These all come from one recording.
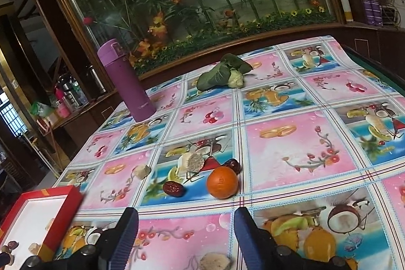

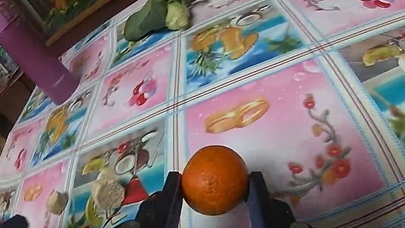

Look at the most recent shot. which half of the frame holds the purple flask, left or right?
left
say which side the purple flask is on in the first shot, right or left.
left
